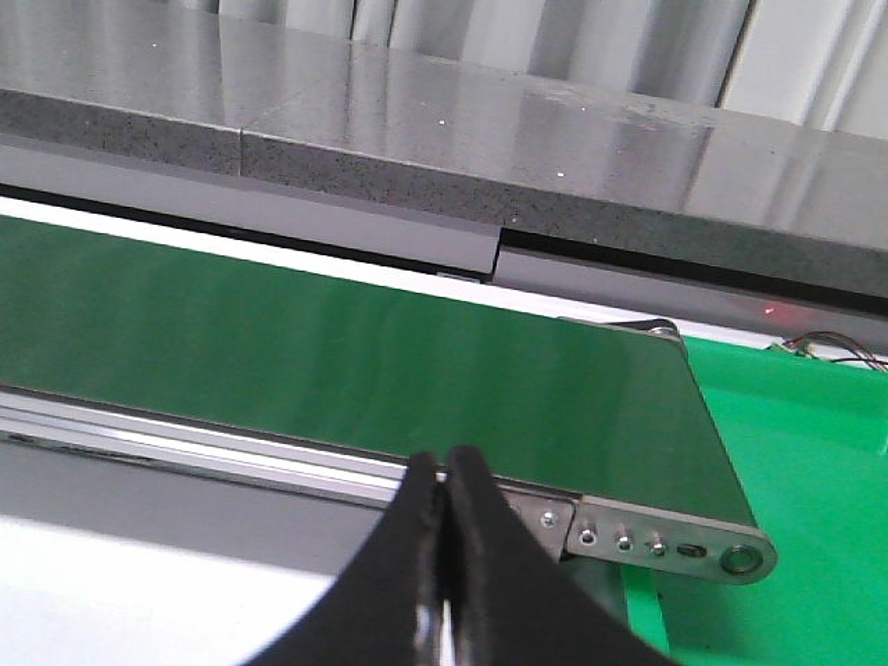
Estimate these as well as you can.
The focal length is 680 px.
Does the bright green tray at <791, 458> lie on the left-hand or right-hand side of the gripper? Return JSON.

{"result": "right"}

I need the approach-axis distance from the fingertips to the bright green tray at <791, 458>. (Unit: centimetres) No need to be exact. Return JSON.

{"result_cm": 29}

